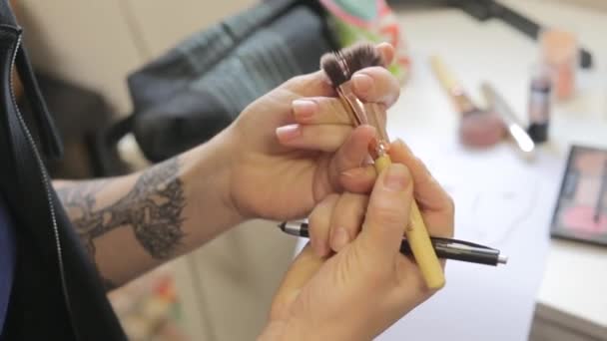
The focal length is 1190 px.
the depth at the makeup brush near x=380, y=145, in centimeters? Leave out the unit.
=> 71.6
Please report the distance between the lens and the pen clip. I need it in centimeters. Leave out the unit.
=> 68.9
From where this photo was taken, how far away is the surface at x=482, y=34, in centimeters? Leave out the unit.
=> 105.2
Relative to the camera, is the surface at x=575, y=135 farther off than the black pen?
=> yes
